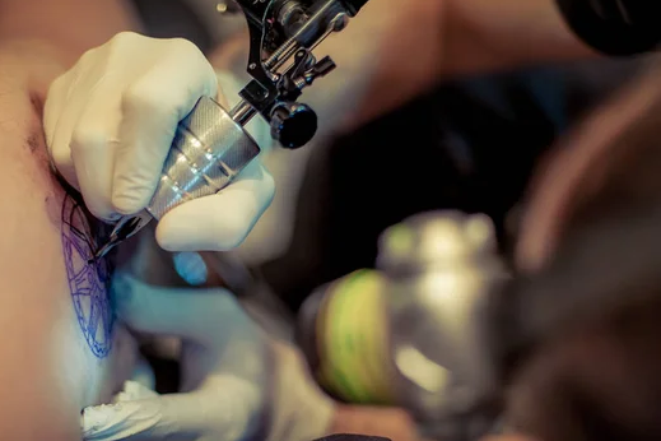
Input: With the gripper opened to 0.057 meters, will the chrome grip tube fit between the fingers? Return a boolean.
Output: True
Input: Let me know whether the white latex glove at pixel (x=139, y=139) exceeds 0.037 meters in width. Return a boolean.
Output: True
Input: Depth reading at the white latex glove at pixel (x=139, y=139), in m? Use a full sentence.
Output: Looking through the camera, the white latex glove at pixel (x=139, y=139) is about 0.325 meters away.
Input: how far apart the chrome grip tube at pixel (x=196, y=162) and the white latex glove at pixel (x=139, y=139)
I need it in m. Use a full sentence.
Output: The chrome grip tube at pixel (x=196, y=162) and the white latex glove at pixel (x=139, y=139) are 0.023 meters apart.
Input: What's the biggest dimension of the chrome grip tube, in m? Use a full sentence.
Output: The longest measurement of the chrome grip tube is around 0.059 meters.
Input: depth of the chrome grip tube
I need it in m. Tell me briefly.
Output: The depth of the chrome grip tube is 0.334 meters.
